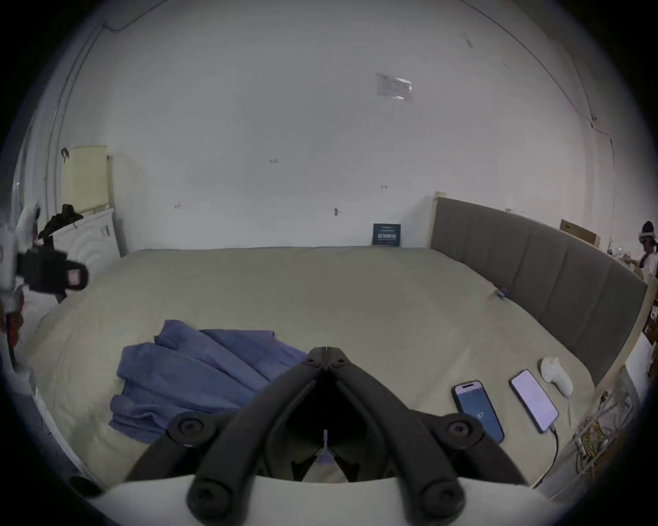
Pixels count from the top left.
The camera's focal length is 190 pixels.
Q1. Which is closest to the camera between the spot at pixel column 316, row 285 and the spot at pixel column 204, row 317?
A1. the spot at pixel column 204, row 317

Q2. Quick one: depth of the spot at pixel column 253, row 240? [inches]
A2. 41.7 in

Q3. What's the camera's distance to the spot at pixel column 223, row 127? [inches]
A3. 31.4 in

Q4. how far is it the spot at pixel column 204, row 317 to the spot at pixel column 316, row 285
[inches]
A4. 14.2 in

